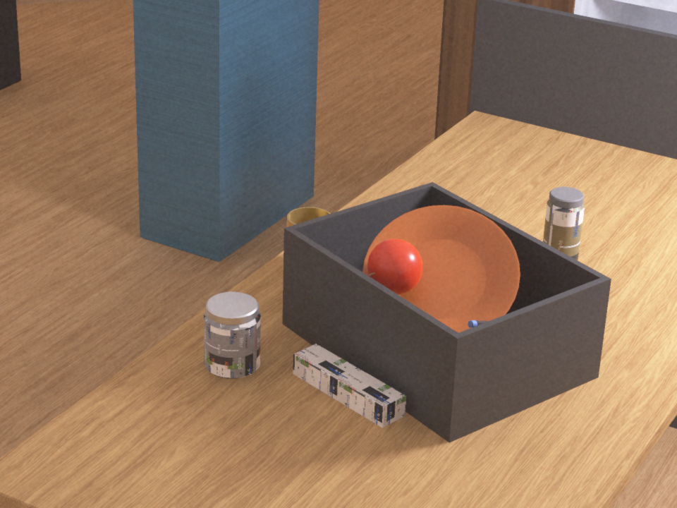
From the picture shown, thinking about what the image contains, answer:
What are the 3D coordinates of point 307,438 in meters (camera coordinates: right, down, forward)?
(-0.044, 0.259, 2.166)

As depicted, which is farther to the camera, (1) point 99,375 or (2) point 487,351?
(1) point 99,375

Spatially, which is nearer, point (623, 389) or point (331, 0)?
point (623, 389)

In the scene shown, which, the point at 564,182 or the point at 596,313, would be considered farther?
the point at 564,182

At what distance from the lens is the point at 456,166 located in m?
3.001

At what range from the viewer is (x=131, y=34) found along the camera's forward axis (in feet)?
17.648

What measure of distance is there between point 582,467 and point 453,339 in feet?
0.832

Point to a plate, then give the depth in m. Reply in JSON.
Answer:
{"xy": [457, 264], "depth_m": 2.335}

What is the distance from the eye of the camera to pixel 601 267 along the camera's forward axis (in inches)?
104.29

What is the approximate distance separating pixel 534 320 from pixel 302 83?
1.974 metres

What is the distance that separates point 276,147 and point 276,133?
3.8cm

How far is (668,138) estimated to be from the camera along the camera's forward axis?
3.059 metres

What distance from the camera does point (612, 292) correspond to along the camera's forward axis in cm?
257.2

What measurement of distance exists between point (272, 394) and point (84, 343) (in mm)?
1370

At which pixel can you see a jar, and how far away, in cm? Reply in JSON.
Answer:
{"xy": [564, 220], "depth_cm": 254.6}

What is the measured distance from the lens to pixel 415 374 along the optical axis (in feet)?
7.183

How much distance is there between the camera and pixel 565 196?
254.6cm

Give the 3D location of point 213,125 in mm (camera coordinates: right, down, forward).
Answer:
(-304, -310, 3746)

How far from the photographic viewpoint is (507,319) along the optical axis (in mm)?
2140
